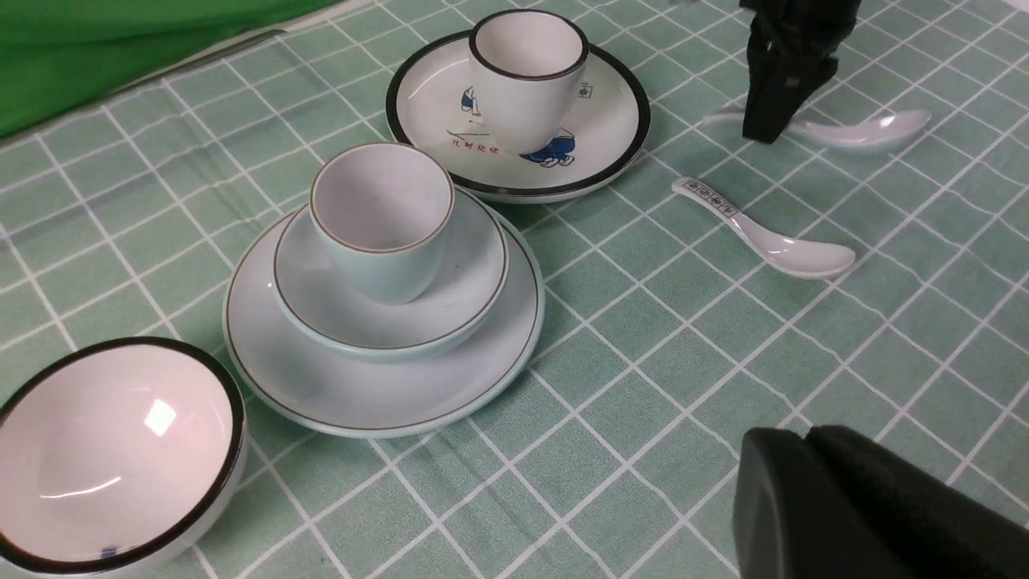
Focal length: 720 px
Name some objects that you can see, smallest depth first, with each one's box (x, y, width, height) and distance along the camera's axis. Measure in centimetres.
white bowl with black rim: [0, 338, 247, 239], 34.8 cm
white plate with black rim: [223, 210, 321, 228], 39.0 cm
white cup: [310, 142, 145, 162], 40.2 cm
white ceramic spoon: [671, 178, 185, 102], 46.0 cm
white cup: [469, 9, 120, 145], 49.1 cm
white plate with black rim: [386, 31, 264, 173], 54.2 cm
white ceramic spoon: [703, 105, 228, 48], 55.8 cm

